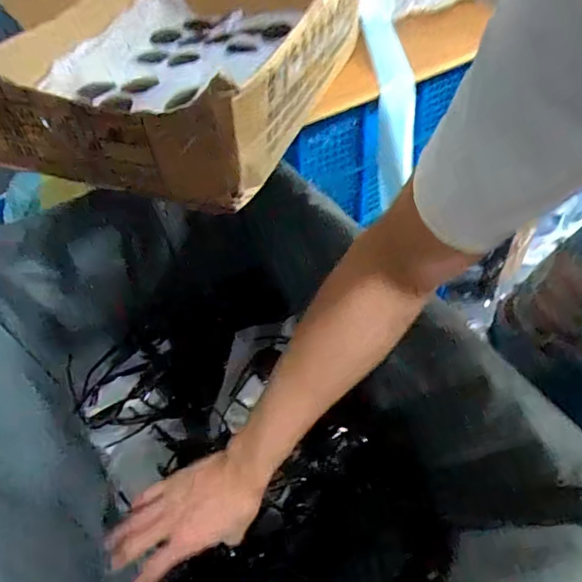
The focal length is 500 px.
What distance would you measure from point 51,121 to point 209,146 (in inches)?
5.70

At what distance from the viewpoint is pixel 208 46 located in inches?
27.67

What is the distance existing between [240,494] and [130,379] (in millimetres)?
412

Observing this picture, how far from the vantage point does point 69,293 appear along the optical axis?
693mm

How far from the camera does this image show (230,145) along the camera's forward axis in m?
0.427

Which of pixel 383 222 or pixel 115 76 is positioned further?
pixel 115 76

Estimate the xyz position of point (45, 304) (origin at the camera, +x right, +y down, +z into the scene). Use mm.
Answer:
(-328, 17, 676)

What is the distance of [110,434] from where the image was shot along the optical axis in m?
0.744

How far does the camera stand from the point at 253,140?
449 millimetres

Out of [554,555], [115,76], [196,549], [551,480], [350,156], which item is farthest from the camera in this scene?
[350,156]

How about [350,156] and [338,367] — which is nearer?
[338,367]

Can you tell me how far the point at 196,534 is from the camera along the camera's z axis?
46.5 centimetres

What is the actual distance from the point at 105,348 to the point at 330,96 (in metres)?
0.503

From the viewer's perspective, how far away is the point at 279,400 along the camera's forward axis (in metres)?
0.428

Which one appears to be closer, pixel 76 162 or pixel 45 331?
pixel 76 162

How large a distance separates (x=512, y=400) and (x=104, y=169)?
427 millimetres

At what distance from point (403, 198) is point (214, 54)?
45.8 centimetres

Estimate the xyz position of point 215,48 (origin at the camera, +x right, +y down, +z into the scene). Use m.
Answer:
(-0.105, -0.341, 0.697)

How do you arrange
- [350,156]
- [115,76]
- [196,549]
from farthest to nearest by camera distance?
1. [350,156]
2. [115,76]
3. [196,549]

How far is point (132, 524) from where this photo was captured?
486mm

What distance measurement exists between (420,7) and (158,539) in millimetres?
760

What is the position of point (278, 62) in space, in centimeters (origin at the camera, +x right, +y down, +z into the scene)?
(-1.1, -20.2, 43.7)

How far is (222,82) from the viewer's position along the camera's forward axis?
0.379 m
